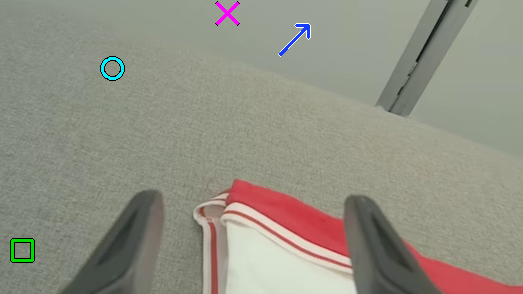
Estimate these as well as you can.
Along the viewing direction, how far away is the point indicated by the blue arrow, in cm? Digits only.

88.4

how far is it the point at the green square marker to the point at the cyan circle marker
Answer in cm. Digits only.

22.1

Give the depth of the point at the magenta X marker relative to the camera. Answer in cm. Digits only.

87.5

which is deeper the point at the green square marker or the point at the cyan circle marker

point at the cyan circle marker

